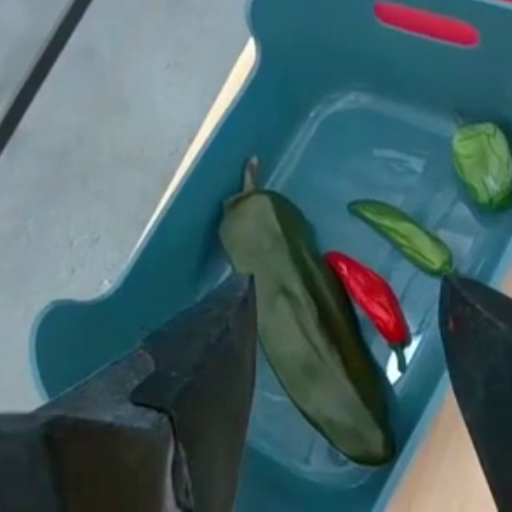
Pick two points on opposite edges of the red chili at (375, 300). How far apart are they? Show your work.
Physical span ≈ 5.0 cm
Opposite edges: (344, 252), (406, 347)
Apparent span = √((406 - 344)² + (347 - 252)²) = 113 px
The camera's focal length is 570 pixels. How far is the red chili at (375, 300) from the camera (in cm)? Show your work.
Distance = focal length × physical span / apparent span = 570 × 5.0 / 113 = 25.2 cm
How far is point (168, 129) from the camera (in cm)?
139.8
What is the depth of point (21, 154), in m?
1.533
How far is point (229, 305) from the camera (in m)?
0.090
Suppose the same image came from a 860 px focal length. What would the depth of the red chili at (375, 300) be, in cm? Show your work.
Distance = focal length × physical span / apparent span = 860 × 5.0 / 113 = 38.1 cm
